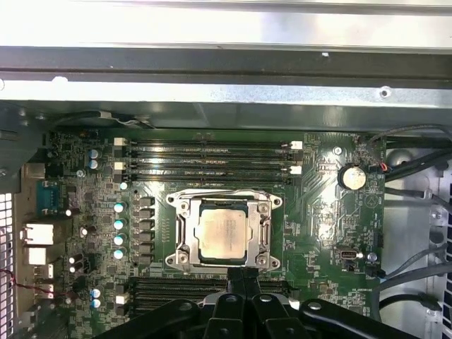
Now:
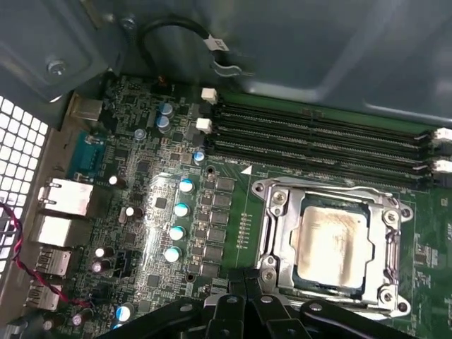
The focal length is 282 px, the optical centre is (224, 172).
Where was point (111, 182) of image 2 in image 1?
[67, 214]
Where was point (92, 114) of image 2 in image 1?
[39, 174]
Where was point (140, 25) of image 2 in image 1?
[50, 116]
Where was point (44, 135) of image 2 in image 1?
[10, 200]
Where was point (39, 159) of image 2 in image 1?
[13, 216]
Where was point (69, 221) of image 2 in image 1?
[44, 249]
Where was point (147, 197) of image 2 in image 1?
[96, 217]
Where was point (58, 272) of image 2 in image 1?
[48, 276]
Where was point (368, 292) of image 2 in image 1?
[249, 259]
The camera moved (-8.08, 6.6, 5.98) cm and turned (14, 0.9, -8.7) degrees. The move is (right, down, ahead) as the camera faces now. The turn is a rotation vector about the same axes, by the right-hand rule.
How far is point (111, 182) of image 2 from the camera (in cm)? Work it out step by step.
In image 1: (67, 214)
Lens distortion: small
Without the rotation = (67, 214) rotated by (-14, -0.9, 8.7) degrees = (41, 262)
Shift in y = 262 - 182 = 80 px
Pixels from centre = 262 - 172 = 90 px
Depth = (focal length * move down - pixels from centre * move ahead) / shift = (282 * 6.6 - 90 * 5.98) / 80 = (1861.2 - 538.2) / 80 = 1323 / 80 = 16.5 cm
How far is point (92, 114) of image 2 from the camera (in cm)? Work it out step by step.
In image 1: (39, 174)
Lens distortion: small
Without the rotation = (39, 174) rotated by (-14, -0.9, 8.7) degrees = (25, 215)
Shift in y = 215 - 114 = 101 px
Pixels from centre = 215 - 172 = 43 px
Depth = (focal length * move down - pixels from centre * move ahead) / shift = (282 * 6.6 - 43 * 5.98) / 101 = (1861.2 - 257.14) / 101 = 1604.06 / 101 = 15.9 cm
